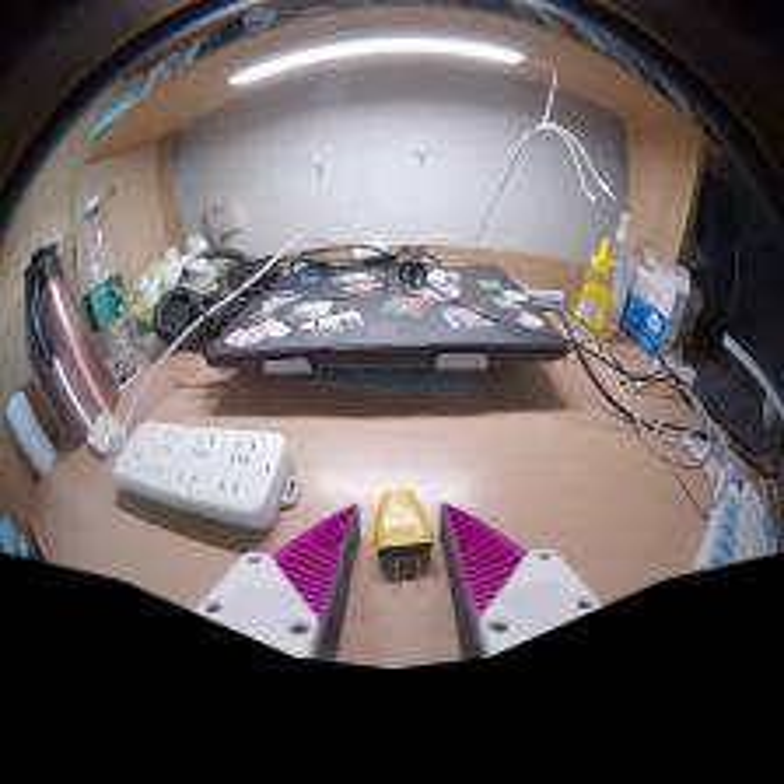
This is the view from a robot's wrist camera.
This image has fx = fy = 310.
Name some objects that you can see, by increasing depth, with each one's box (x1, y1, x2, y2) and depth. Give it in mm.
1. white power strip: [116, 424, 298, 528], 188 mm
2. black laptop with stickers: [206, 262, 567, 374], 301 mm
3. clear plastic bottle: [612, 214, 637, 326], 338 mm
4. yellow bottle: [574, 238, 616, 340], 353 mm
5. black headphones: [154, 287, 245, 343], 400 mm
6. white wall hook: [413, 136, 430, 168], 481 mm

